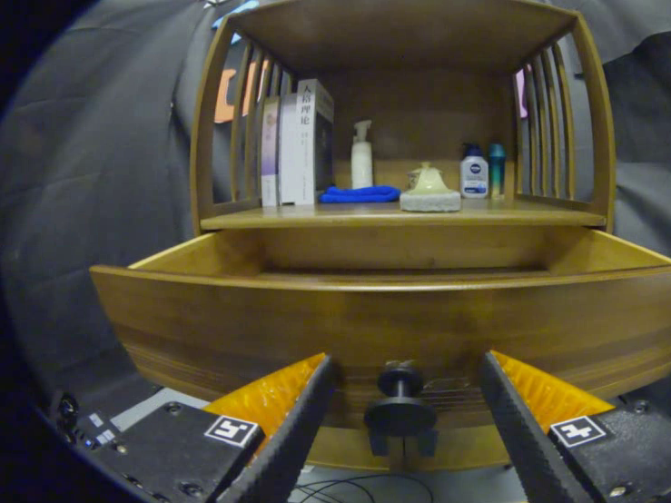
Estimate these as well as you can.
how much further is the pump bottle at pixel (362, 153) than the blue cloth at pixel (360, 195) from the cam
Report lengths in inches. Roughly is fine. ~3 in
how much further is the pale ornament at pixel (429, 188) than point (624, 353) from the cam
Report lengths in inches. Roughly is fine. ~8 in
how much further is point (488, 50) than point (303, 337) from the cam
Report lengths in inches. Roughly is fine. ~9 in
